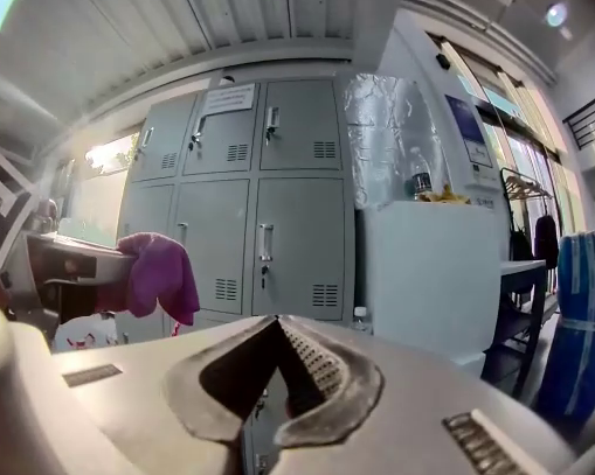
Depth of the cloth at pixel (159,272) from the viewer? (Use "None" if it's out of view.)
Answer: roughly 16.8 cm
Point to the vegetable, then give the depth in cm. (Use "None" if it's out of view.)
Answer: None
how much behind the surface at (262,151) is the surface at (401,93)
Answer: roughly 8.2 cm
